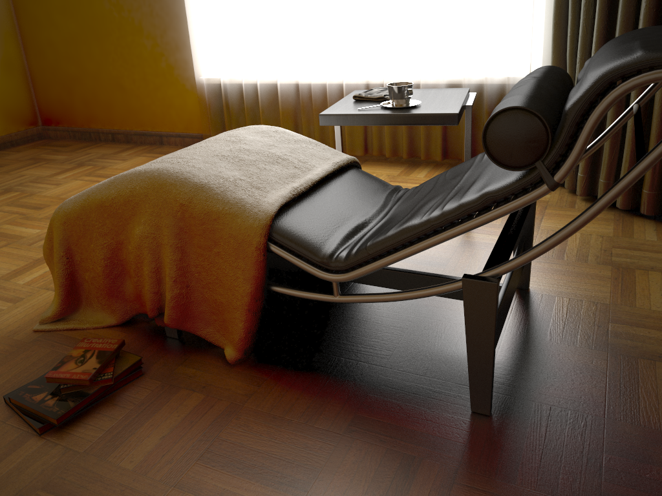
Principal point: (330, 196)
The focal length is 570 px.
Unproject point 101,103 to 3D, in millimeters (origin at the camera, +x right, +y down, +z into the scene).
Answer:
(-1688, -689, 4195)

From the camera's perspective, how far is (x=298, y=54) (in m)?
3.26

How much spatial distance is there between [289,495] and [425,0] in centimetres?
239

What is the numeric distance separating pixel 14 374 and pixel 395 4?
2355 millimetres

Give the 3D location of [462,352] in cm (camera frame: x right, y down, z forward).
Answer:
(35, 42, 152)

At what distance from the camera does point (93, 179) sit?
3.35m

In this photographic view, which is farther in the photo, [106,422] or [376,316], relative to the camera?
[376,316]

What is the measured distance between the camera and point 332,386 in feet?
4.68

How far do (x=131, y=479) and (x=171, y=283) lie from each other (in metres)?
0.50

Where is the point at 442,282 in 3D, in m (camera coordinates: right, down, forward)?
(0.31, 0.24, 1.59)

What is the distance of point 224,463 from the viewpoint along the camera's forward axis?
3.98ft

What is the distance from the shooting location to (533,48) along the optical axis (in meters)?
2.69

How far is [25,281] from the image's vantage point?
2.11 m

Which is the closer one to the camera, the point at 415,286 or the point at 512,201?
the point at 512,201

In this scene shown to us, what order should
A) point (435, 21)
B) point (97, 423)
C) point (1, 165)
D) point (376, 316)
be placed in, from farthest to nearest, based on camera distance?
point (1, 165) → point (435, 21) → point (376, 316) → point (97, 423)

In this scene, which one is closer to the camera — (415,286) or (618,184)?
(618,184)

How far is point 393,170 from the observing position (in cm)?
310

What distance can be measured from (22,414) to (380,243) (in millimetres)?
964

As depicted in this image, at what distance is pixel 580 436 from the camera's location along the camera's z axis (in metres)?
1.22

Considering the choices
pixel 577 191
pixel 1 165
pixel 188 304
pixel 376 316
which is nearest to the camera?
pixel 188 304

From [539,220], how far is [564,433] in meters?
1.22

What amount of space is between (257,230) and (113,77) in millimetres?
3114

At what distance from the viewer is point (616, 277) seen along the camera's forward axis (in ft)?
6.05
